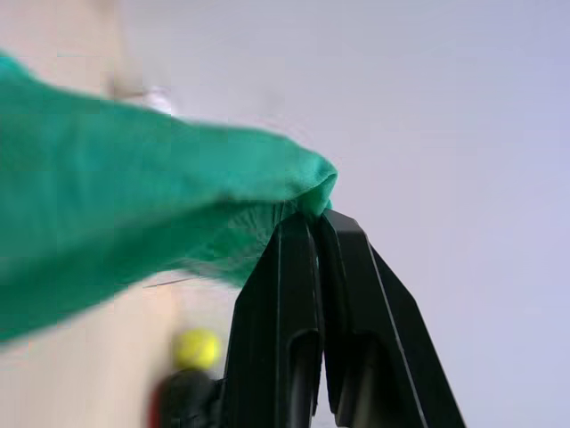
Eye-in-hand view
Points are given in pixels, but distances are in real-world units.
The Euclidean distance from pixel (395,280) to pixel (162,411) measures 18.0 inches.
Along the optical axis, pixel (162,411) is offset behind pixel (313,232) by 13.4 inches.
Out of pixel (268,209) and pixel (352,314), closest to the camera is pixel (352,314).
Between pixel (330,387) and pixel (352,314), the distance is 0.7 inches.
Between pixel (268,209) and pixel (313,232), the distance is 0.6 inches.
The depth of pixel (330,387) is 2.6 inches.
From where the picture was taken, pixel (395,280) is about 2.7 inches away.
